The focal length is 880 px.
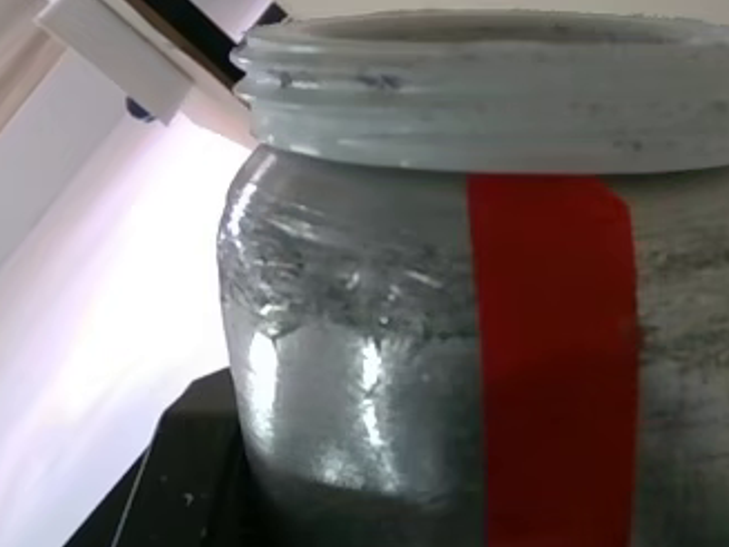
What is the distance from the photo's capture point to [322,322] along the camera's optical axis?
2.39 inches

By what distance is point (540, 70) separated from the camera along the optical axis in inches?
2.28

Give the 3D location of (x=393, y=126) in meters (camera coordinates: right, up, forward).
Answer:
(0.002, 0.010, 0.061)

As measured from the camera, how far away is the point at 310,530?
6.7 centimetres

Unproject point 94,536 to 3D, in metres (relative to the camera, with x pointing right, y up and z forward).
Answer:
(-0.020, -0.020, 0.066)

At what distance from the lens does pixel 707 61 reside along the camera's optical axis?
5.9 cm

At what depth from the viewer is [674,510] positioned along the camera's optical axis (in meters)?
0.059

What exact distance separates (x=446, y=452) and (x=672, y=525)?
1.7cm

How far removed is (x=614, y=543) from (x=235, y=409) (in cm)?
3.4

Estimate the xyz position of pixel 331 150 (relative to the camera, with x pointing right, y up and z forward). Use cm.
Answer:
(-0.2, 0.9, 6.4)

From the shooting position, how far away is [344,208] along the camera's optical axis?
0.201 feet

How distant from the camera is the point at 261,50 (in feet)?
0.225

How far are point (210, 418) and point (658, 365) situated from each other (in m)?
0.038

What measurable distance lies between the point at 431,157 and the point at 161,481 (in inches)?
1.32

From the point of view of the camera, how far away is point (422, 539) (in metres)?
0.061

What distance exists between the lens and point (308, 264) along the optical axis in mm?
61

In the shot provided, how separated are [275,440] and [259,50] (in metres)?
0.030
